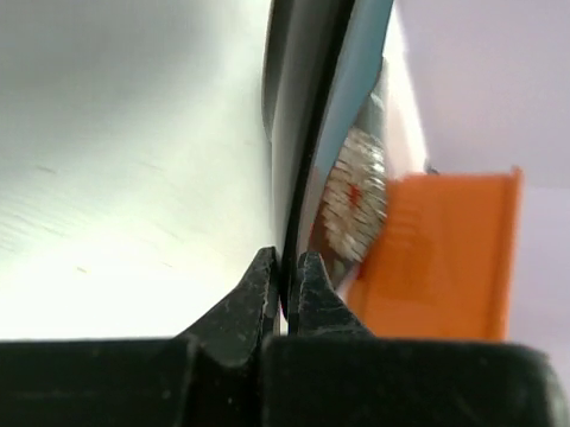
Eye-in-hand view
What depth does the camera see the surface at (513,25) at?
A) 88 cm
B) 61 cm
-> B
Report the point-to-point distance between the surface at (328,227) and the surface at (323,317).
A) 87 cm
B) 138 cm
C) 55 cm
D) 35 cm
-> D
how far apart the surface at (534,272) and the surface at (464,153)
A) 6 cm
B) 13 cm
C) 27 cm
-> C
